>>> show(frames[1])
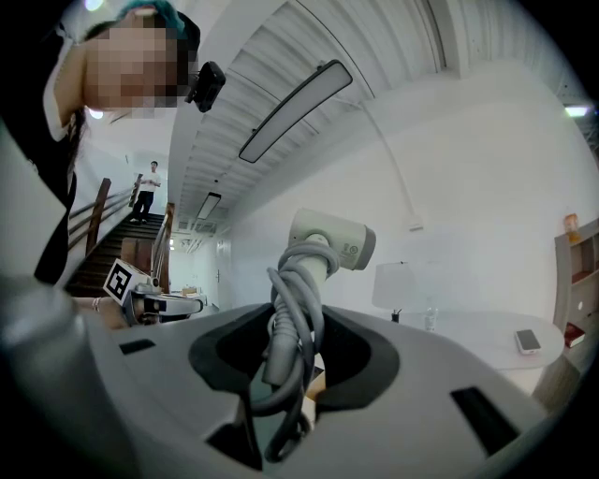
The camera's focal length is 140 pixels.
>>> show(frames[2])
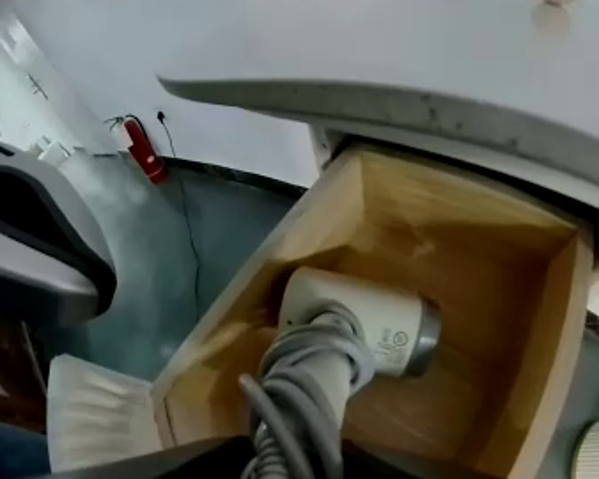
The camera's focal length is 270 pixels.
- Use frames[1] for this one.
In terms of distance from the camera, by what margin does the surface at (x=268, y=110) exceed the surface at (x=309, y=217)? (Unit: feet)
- The surface at (x=268, y=110) is more remote from the camera than the surface at (x=309, y=217) by 3.3 ft.
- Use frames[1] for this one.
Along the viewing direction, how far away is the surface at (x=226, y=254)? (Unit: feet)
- The camera's distance to the surface at (x=226, y=254) comes out to 10.2 ft.
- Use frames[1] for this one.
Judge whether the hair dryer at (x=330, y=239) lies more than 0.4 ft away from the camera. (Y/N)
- Y
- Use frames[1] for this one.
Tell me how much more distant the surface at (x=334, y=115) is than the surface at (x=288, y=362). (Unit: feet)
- The additional distance from the camera to the surface at (x=334, y=115), beyond the surface at (x=288, y=362), is 3.9 ft.
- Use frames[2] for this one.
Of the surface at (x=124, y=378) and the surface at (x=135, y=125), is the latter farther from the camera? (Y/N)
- Y
